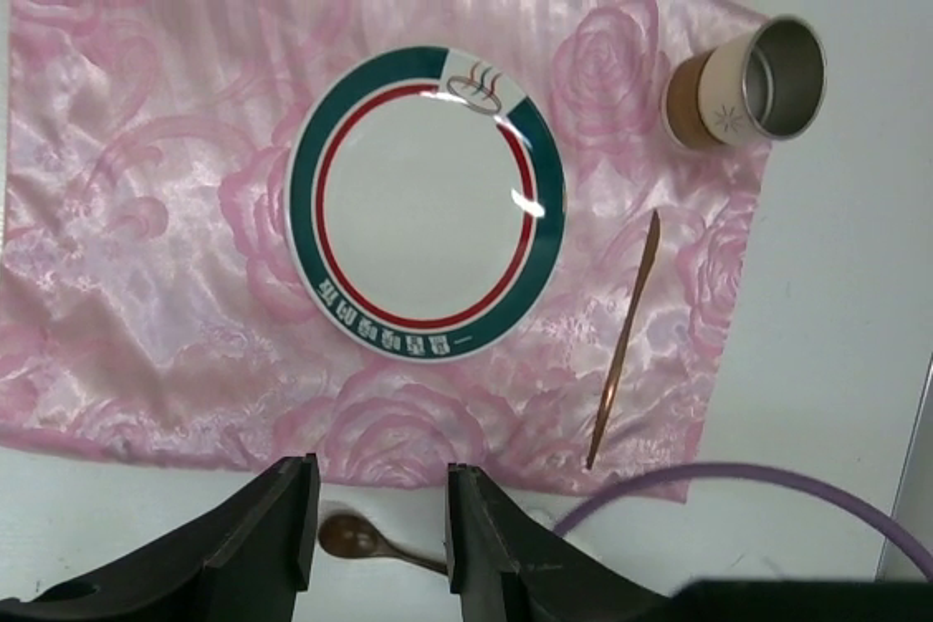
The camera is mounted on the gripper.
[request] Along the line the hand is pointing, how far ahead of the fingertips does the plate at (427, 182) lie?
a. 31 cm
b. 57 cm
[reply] a
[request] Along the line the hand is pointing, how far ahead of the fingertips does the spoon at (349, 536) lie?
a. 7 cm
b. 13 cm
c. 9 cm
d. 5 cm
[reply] b
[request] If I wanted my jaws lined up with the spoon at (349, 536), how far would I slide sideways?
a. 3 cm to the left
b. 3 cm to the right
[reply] a
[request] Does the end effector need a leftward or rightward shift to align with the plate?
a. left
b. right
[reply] b
